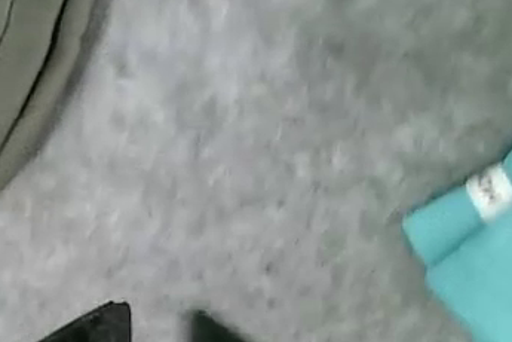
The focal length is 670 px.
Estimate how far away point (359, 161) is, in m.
0.18
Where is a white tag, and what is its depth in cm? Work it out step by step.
Location: (491, 191)
Opposite edges: (481, 173), (503, 212)
Span in pixels = √((503 − 481)² + (212 − 173)²) = 45 px
Real span ≈ 1.2 cm
Distance = focal length × real span ÷ span in pixels = 670 × 1.2 ÷ 45 = 17.9 cm
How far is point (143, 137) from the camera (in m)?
0.18
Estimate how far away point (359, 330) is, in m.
0.21
